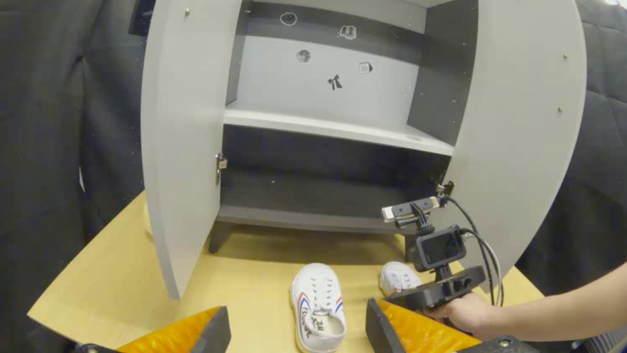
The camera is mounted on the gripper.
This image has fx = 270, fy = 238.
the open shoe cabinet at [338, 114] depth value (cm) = 68.1
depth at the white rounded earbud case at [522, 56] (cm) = Not in the image.
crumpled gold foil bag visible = False.
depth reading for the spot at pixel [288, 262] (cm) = 56.3
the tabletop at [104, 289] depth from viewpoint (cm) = 34.7
